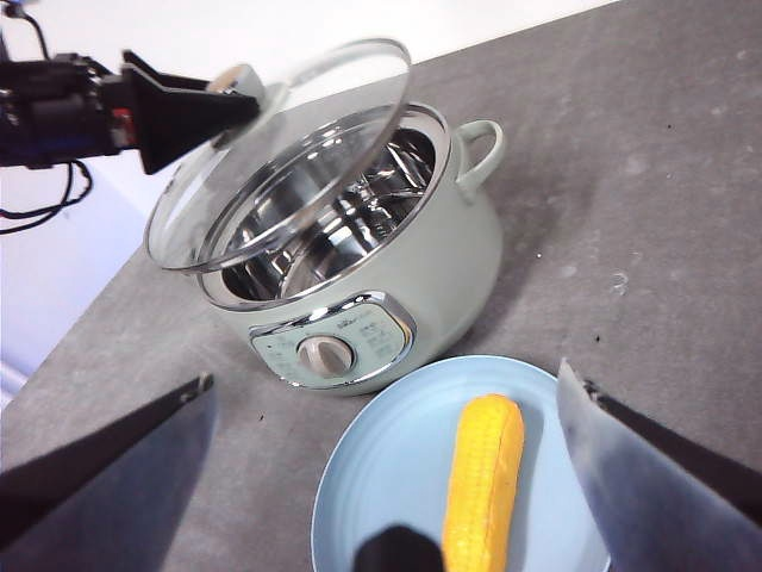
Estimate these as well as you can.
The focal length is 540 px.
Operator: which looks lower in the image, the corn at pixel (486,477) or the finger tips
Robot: In the image, the corn at pixel (486,477) appears lower than the finger tips.
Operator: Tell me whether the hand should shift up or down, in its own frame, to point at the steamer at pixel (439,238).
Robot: It's down.
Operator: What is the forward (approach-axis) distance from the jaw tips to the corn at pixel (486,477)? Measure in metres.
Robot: 0.136 m more.
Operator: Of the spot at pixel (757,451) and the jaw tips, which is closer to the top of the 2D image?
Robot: The jaw tips are closer to the top edge than the spot at pixel (757,451).
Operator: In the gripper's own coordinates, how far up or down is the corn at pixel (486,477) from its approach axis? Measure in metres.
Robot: It's 0.146 m down in the gripper's frame.
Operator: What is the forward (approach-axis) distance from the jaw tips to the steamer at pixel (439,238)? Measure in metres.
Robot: 0.243 m more.
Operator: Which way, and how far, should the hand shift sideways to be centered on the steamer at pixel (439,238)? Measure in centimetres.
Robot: Around 3.5 cm to the right.
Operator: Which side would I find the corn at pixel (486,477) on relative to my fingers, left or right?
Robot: Hmm, right.
